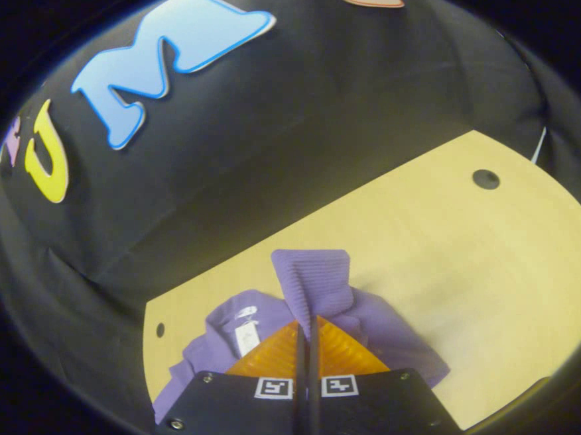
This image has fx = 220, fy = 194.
Estimate how far the table @ (477, 265) lies from point (305, 136) in the physical scene. Report lengths in cm.
Answer: 36.6
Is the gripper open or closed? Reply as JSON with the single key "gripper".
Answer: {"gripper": "closed"}
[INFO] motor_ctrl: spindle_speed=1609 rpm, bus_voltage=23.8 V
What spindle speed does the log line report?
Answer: 1609 rpm
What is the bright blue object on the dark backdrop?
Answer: A letter M
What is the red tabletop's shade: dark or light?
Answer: The tabletop isn't red; it's light yellowish wood-coloured.
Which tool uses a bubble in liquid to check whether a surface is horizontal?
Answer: A spirit level
